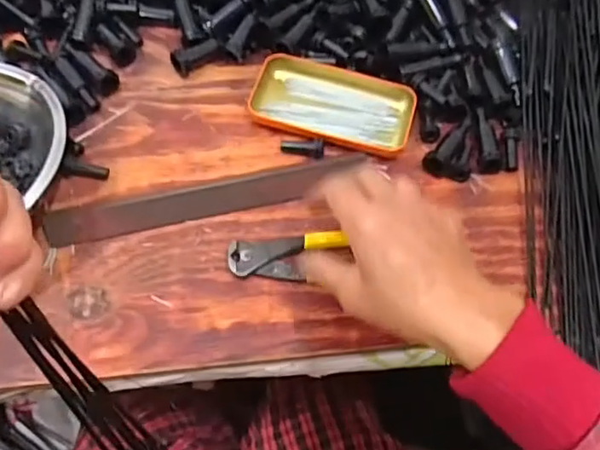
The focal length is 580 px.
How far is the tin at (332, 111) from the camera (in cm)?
52.4
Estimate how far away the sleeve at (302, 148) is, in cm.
50.9
